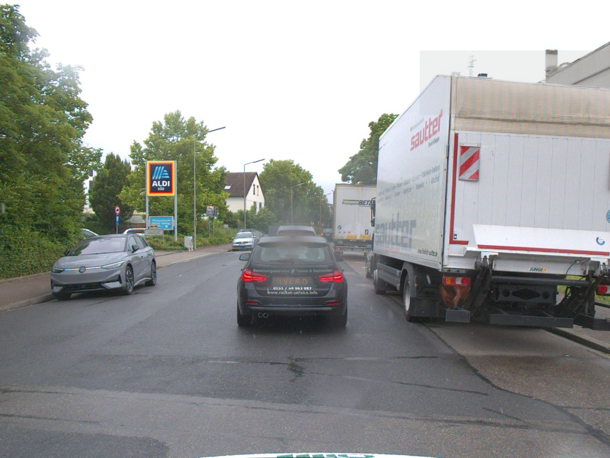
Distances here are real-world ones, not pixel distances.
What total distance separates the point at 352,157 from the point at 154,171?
25559 millimetres

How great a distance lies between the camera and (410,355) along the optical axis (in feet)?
26.5

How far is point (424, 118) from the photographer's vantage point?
10079mm

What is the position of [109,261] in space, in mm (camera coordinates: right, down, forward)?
(-4763, 759, 14962)

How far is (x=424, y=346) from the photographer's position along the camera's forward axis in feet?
28.0

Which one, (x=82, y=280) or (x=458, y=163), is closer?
(x=458, y=163)

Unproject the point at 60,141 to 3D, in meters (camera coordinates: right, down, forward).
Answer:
(-9.06, -3.09, 22.61)

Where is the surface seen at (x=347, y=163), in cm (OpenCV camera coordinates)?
(463, -674, 6665)

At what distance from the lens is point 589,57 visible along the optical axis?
8.16 metres

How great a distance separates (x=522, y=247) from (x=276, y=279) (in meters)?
3.44

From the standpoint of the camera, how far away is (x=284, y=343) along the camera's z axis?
8.62m

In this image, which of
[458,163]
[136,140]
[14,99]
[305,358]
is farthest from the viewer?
[136,140]

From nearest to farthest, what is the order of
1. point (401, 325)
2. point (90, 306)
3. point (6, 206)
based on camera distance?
1. point (401, 325)
2. point (90, 306)
3. point (6, 206)

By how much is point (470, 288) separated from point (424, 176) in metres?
2.23

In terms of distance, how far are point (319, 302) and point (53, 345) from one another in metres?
3.74

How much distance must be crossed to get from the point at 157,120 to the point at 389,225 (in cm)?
4586

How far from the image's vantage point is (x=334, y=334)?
30.1 ft

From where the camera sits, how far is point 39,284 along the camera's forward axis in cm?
1761

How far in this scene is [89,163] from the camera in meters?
27.2

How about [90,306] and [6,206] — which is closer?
[90,306]

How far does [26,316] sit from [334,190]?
2217cm

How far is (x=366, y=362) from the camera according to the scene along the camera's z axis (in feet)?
29.0

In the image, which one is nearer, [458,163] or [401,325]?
[458,163]
